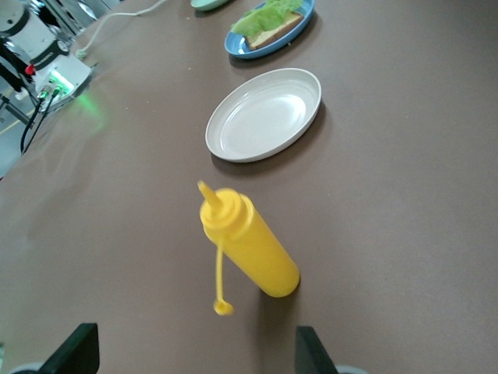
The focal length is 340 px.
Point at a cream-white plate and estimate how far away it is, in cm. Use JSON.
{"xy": [265, 115], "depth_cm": 55.4}
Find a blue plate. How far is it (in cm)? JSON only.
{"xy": [235, 45], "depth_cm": 71.2}
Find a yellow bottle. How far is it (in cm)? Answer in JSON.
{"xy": [234, 225], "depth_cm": 26.6}
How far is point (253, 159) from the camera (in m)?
0.48
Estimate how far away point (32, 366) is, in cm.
50.0
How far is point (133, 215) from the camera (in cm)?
59.1
